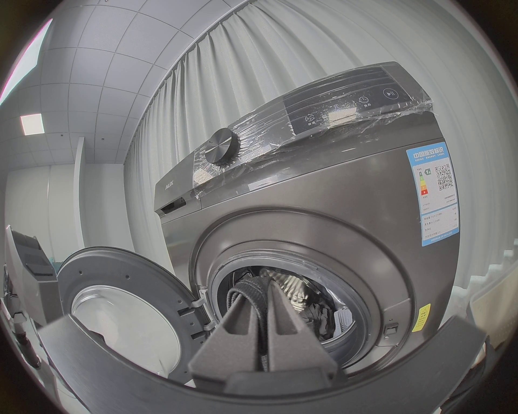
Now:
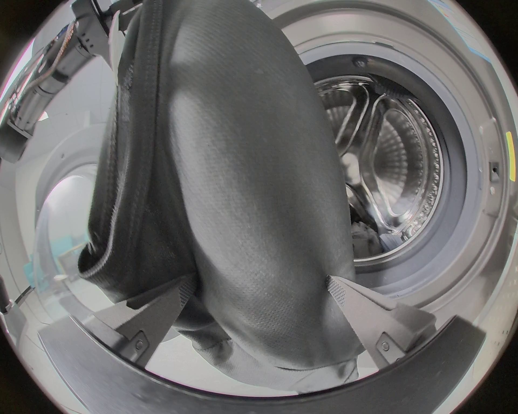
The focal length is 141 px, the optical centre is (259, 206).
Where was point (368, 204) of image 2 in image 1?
[324, 289]
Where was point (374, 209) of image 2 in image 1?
[329, 292]
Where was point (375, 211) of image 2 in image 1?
[331, 293]
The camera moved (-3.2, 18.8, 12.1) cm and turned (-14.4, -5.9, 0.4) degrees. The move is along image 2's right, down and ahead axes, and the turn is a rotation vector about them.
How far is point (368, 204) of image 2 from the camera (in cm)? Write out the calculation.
In image 1: (324, 289)
Lens distortion: too large to triangulate
Depth by eye ≈ 34.1 cm
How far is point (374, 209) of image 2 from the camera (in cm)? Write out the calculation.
In image 1: (329, 292)
Lens distortion: too large to triangulate
Depth by eye ≈ 33.7 cm
